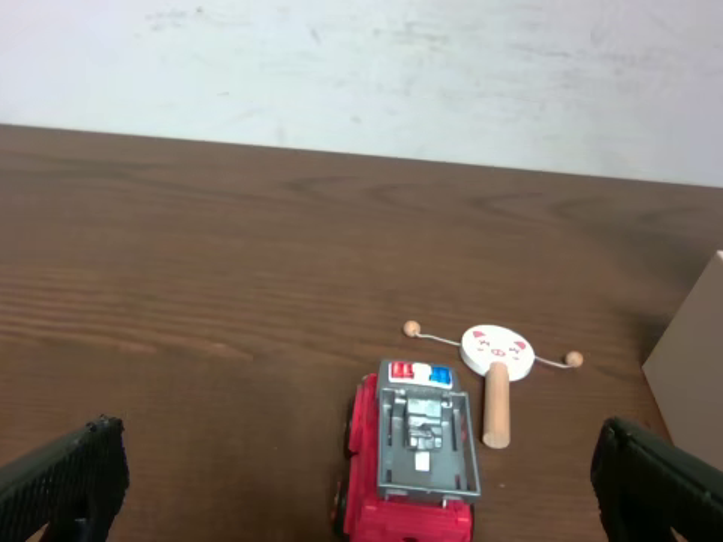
**Which one's further back, the point at (122, 476) or the point at (166, 246)?**
The point at (166, 246)

**Find the depth of the point at (428, 80).**
Roughly 21.9 inches

**What's the distance between the point at (428, 80) and the point at (674, 292)?**
Roughly 13.1 inches

**Is the point at (597, 244) further back in the scene than the point at (5, 485)?**
Yes

**Depth comparison between the point at (674, 292) and the point at (717, 511): which is farther?**
The point at (674, 292)

**Between the point at (166, 246) and the point at (717, 511), how far is it?**
Roughly 16.3 inches

